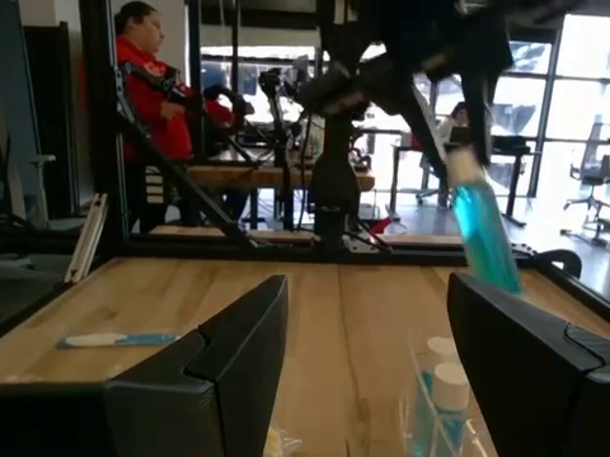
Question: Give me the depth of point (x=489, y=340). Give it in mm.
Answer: Roughly 82 millimeters.

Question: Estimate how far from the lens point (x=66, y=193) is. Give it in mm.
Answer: That's 3275 millimeters.

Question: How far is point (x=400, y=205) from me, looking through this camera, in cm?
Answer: Close to 423.7 centimeters.

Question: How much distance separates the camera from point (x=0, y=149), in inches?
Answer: It's about 82.3 inches away.

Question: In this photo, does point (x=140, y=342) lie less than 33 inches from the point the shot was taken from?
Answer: yep

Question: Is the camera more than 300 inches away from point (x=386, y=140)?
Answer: nope

